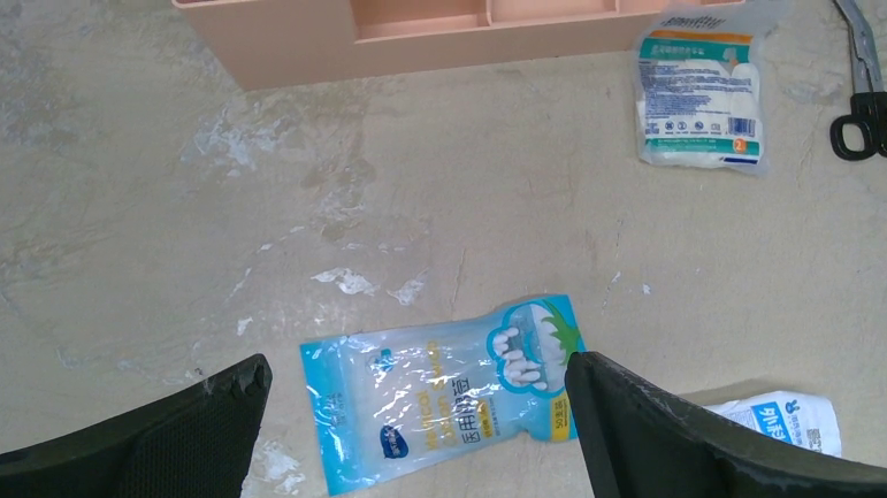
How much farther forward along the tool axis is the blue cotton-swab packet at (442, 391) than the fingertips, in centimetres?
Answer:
7.1
